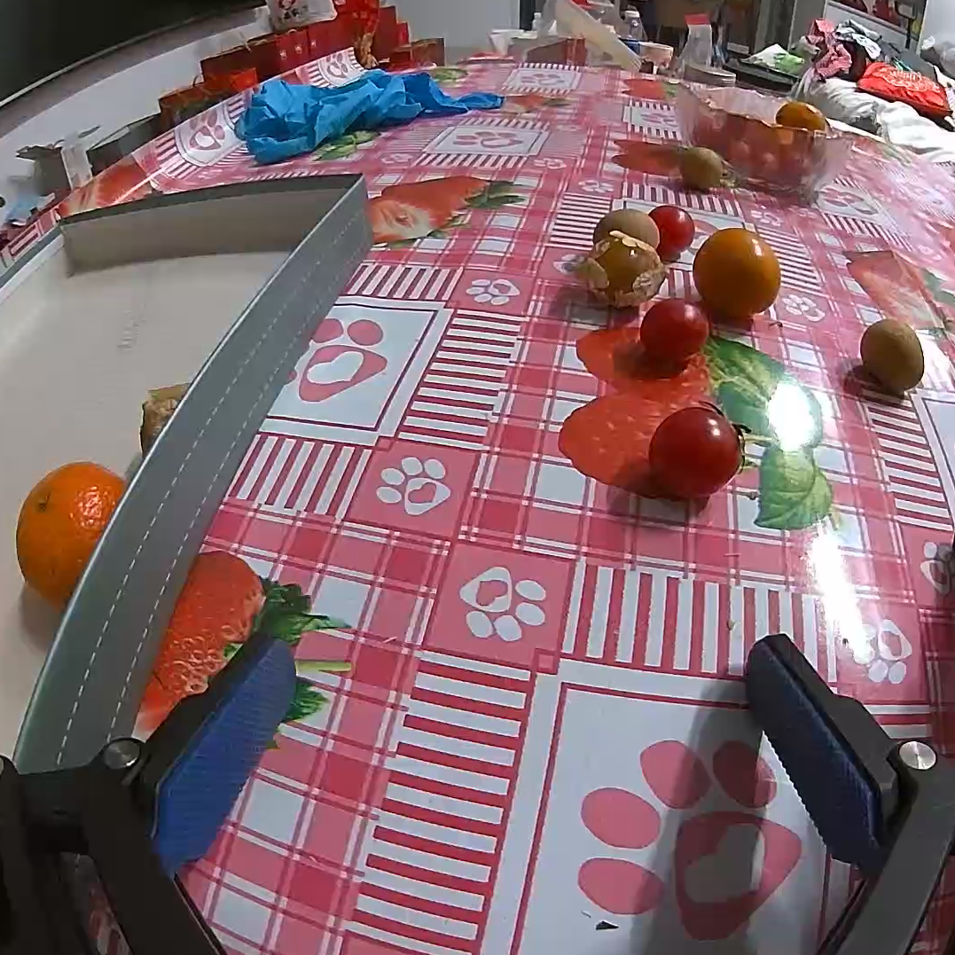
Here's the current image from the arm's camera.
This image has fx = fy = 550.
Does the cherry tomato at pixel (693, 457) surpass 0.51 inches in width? yes
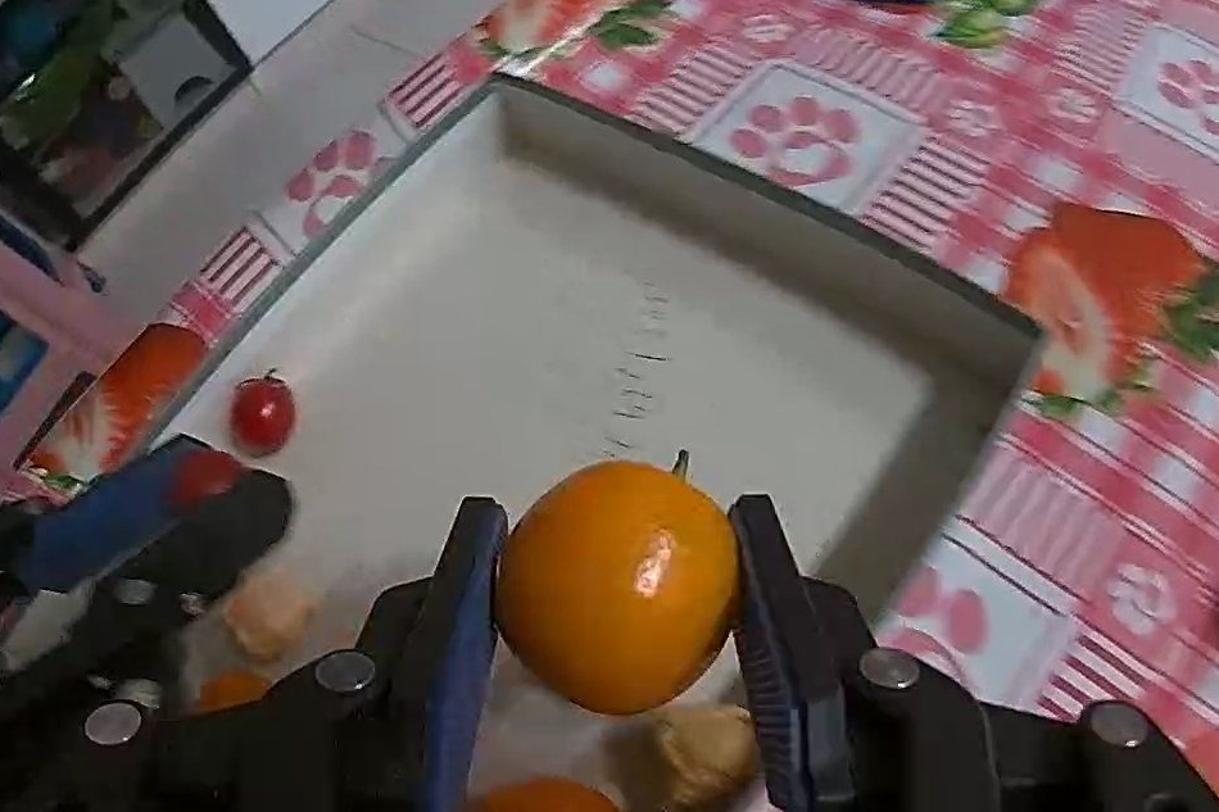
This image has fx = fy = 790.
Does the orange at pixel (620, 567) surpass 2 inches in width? no
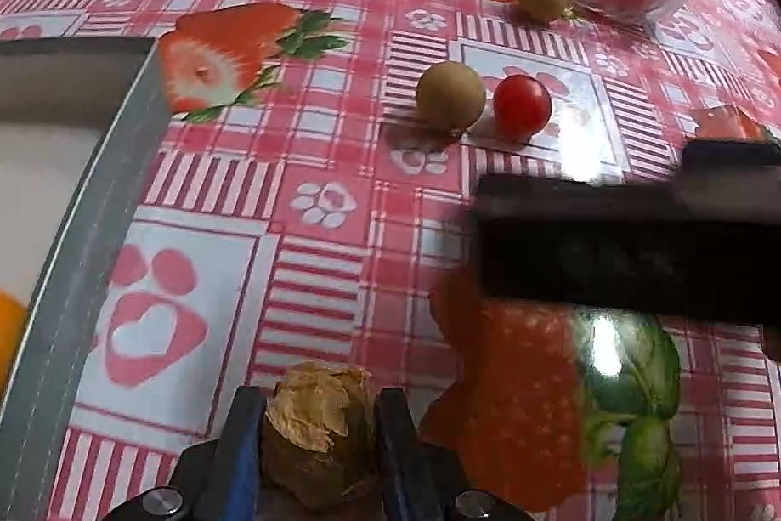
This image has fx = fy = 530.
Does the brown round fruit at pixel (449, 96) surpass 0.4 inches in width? yes
